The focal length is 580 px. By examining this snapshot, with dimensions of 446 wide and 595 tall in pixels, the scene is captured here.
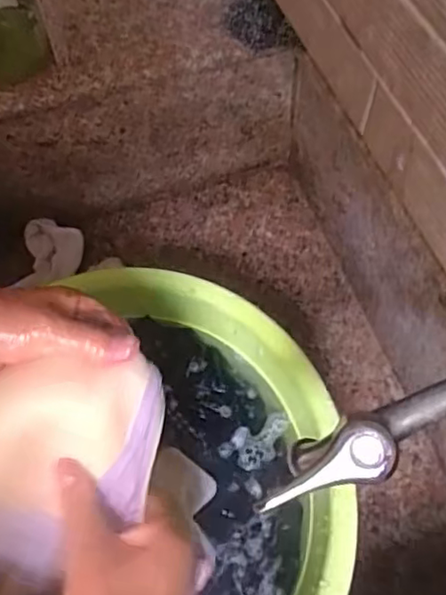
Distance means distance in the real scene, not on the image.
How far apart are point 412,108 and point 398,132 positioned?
20 mm

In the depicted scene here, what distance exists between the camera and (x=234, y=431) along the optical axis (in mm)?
526

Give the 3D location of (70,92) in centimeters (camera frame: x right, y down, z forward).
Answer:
(-14.3, -19.2, 51.2)

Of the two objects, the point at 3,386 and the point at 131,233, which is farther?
the point at 131,233

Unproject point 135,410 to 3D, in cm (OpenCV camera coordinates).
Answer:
(-5.5, 6.6, 36.7)

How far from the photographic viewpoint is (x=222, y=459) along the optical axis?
517 millimetres

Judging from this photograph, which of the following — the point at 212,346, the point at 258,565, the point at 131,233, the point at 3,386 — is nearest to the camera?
the point at 3,386

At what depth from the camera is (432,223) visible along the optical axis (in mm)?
299

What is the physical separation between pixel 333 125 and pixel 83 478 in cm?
37.7

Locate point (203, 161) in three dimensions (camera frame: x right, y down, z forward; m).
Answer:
(-0.025, -0.169, 0.693)

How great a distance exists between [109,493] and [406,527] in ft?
1.022

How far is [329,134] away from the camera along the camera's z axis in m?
0.567

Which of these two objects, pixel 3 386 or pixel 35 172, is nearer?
pixel 3 386

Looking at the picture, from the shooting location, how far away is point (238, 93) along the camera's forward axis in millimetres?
617

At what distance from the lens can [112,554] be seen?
0.351 m

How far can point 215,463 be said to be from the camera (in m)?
0.516

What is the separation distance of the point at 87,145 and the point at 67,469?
34.9cm

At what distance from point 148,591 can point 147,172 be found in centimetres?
45.2

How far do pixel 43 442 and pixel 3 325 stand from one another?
3.10 inches

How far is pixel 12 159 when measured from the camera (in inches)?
23.03

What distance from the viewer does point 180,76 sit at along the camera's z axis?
56.4 cm

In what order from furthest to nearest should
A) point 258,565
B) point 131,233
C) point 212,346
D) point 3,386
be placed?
1. point 131,233
2. point 212,346
3. point 258,565
4. point 3,386

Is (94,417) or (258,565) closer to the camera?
(94,417)
